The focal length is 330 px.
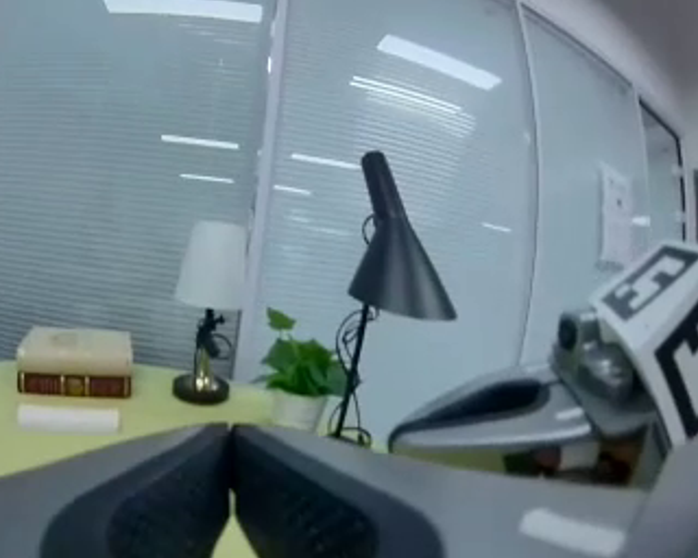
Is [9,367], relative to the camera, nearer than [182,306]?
Yes

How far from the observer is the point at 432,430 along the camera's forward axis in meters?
0.179

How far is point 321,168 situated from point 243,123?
11.17 inches

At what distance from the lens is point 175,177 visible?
2.741 ft

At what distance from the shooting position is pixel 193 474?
0.075m

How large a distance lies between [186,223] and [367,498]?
0.941 metres

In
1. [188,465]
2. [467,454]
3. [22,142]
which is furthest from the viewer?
[22,142]

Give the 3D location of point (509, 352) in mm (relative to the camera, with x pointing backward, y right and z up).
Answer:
(-1368, 652, -288)

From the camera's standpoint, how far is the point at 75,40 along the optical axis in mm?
659

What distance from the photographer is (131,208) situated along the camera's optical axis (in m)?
0.788

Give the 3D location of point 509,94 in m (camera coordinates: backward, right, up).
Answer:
(-1.330, 0.726, 0.745)

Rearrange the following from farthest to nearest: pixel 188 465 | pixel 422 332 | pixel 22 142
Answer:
pixel 422 332 > pixel 22 142 > pixel 188 465

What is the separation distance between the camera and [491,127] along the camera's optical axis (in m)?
1.285

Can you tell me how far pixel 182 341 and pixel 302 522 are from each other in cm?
92.9

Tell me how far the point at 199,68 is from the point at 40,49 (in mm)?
585

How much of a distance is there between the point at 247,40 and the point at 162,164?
51.7cm

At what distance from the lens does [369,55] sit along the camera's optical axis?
1.066 metres

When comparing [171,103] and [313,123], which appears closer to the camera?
[171,103]

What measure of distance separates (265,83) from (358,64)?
0.349 meters

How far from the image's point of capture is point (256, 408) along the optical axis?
670 mm

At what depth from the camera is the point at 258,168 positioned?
0.928 metres

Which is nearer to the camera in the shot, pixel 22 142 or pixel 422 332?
pixel 22 142

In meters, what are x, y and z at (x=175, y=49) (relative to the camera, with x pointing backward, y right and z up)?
(-0.803, -0.495, 0.749)
